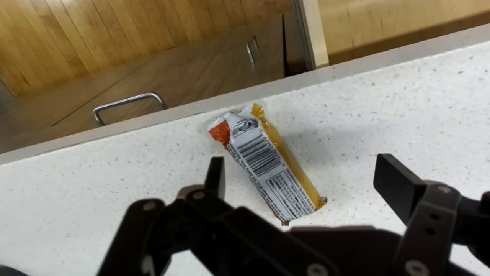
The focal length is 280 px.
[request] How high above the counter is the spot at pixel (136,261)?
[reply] 0.162 meters
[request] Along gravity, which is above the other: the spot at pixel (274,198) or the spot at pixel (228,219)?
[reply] the spot at pixel (228,219)
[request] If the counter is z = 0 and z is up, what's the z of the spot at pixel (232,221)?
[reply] 0.144 meters
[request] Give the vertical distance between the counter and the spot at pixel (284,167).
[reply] 0.024 meters
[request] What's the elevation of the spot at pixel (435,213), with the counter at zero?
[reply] 0.136 meters
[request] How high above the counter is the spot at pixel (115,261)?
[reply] 0.162 meters
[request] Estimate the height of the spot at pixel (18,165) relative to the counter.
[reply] 0.000 meters
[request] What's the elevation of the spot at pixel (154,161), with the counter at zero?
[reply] 0.000 meters
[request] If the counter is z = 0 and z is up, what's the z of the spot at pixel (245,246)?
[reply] 0.154 meters
